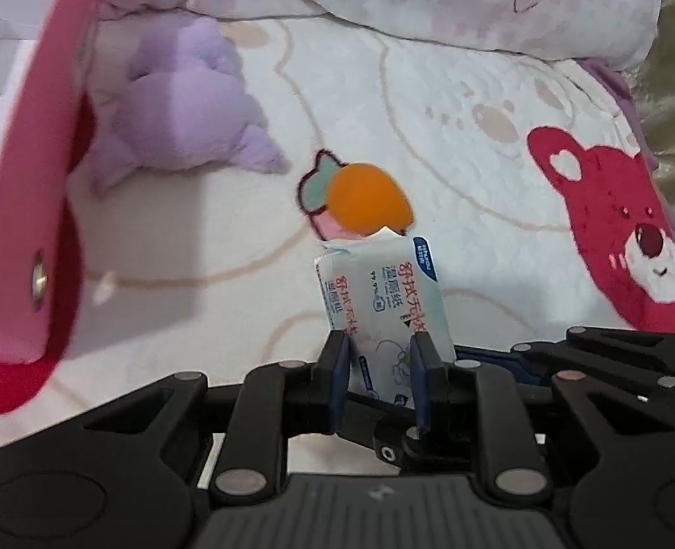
distance camera to the surface at (492, 157) = 34.2 centimetres.
distance camera to the surface at (389, 166) = 30.2 centimetres.
distance camera to the surface at (147, 66) = 23.6 centimetres.
distance camera to the surface at (209, 352) = 22.6 centimetres.
